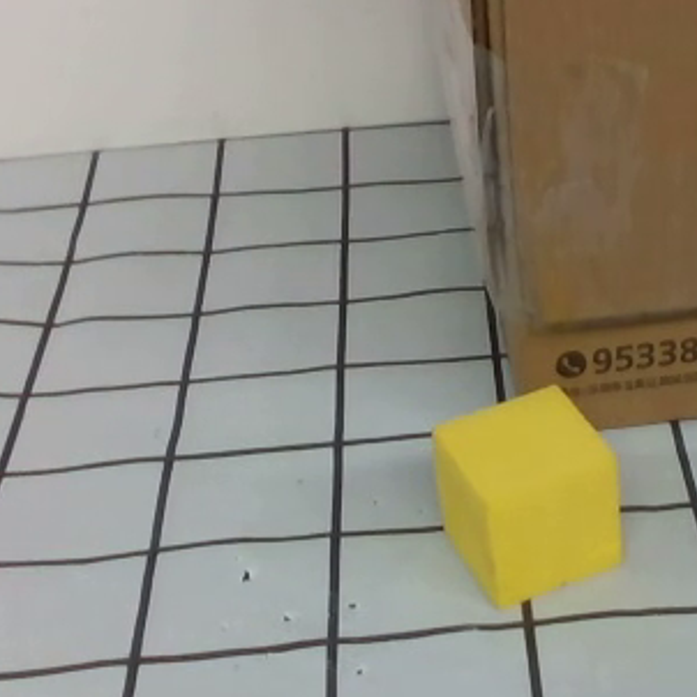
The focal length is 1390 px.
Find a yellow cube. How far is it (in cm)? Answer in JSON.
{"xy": [527, 495], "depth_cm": 33.3}
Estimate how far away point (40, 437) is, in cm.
42.5
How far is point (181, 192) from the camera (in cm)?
54.4
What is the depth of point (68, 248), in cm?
51.5
